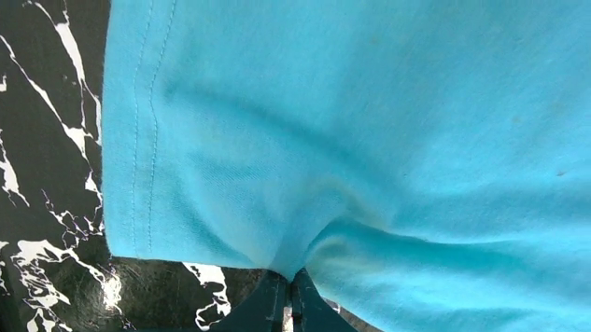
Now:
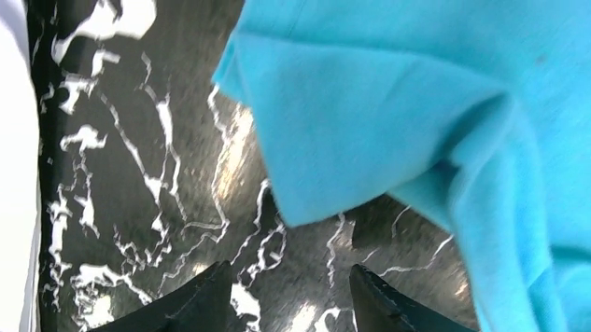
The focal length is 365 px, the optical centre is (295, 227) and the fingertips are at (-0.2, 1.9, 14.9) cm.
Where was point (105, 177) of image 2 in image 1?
[17, 130]
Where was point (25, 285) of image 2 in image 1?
out of view
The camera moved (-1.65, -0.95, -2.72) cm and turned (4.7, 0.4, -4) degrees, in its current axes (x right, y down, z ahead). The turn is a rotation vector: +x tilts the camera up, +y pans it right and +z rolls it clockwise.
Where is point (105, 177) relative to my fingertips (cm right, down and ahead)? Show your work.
Match in image 1: (17, 130)
Lens distortion: small
Without the rotation = (17, 130) rotated by (-4.7, -0.4, 4) degrees = (25, 142)
Shift in x = 25 - 105 = -80 px
Pixels from centre = 25 - 295 = -270 px
Depth = (focal length × move right - pixels from centre × move ahead) / shift = (365 × (-1.65) - (-270) × (-2.72)) / (-80) = (-602.25 - 734.4) / (-80) = -1336.65 / (-80) = 16.7 cm
Right of the camera ≈ -8.8 cm
Down from the camera ≈ -2.3 cm
From the fingertips = (right, down, depth) - fingertips = (-8.8, -2.3, 16.7) - (-0.2, 1.9, 14.9) = (-8.6, -4.2, 1.8) cm
Between the fingers? no
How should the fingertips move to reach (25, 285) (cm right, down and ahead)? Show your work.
Match in image 1: out of view, so can't triangulate
Depth ≈ 19.5 cm
Right of the camera ≈ -14.6 cm
Down from the camera ≈ 3.2 cm
From the fingertips = (right, down, depth) - fingertips = (-14.6, 3.2, 19.5) - (-0.2, 1.9, 14.9) = (-14.4, 1.3, 4.6) cm
Between the fingers? no
